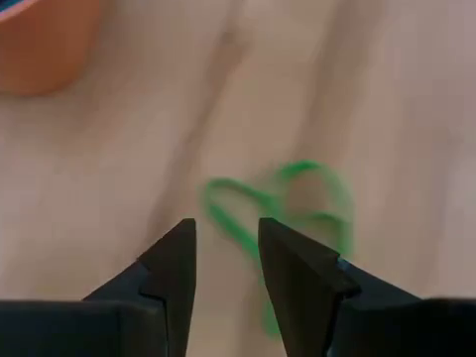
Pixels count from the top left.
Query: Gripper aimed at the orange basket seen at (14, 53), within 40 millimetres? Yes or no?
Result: no
